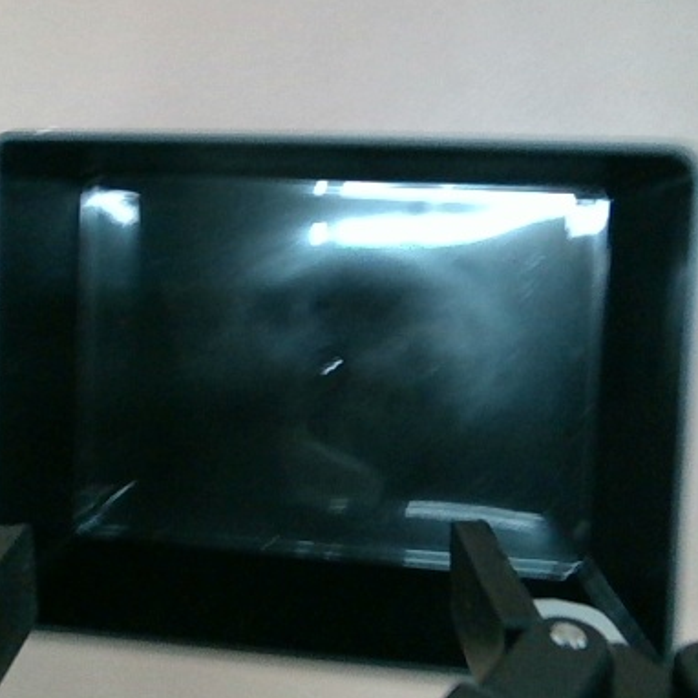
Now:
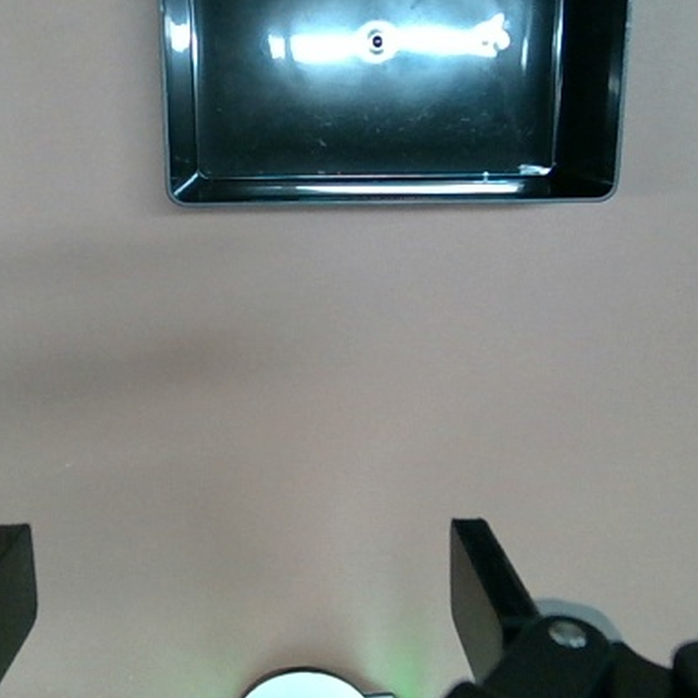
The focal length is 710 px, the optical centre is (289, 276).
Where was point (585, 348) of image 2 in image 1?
out of view
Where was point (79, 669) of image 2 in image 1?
out of view
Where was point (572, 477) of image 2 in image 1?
out of view
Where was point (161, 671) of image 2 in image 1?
out of view
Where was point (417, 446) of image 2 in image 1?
out of view
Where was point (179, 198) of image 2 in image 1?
hidden
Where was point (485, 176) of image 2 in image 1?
hidden
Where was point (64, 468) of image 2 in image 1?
out of view
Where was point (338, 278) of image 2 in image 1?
[269, 680]
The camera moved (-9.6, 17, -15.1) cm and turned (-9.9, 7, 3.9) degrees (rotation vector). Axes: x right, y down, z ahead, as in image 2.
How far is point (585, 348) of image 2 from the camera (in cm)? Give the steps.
In image 1: out of view, so can't triangulate
Depth by eye ≈ 62.7 cm
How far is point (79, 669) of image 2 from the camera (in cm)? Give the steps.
In image 1: out of view, so can't triangulate
Depth by eye ≈ 70.6 cm
